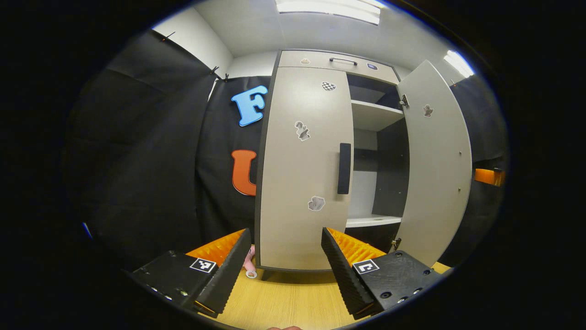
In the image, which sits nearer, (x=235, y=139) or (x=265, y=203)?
(x=265, y=203)

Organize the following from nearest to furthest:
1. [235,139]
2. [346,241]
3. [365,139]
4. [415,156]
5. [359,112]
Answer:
[346,241], [415,156], [359,112], [365,139], [235,139]

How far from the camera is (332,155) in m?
0.36

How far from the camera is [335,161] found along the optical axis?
364 mm

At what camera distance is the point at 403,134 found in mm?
407

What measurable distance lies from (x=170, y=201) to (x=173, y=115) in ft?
1.59

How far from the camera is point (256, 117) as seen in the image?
81.3 cm

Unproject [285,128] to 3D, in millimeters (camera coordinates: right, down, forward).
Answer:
(-18, -117, 373)

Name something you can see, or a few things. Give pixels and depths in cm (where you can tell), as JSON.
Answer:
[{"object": "wooden floor", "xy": [288, 302]}, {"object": "black handle", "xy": [344, 168], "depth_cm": 33.0}, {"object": "shoe cabinet", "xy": [302, 160], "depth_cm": 36.8}]

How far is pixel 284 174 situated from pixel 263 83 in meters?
0.86

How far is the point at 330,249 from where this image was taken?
4.31 inches

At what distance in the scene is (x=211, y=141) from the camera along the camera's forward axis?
769mm

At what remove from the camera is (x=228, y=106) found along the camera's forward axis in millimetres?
820

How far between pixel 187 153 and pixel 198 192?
0.892ft

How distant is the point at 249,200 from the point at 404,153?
0.78 meters

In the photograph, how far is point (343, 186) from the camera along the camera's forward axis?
33.2cm

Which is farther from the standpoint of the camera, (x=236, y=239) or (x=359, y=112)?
(x=359, y=112)

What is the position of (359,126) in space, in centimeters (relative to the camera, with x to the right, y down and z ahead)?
(29.8, -20.8, 58.3)
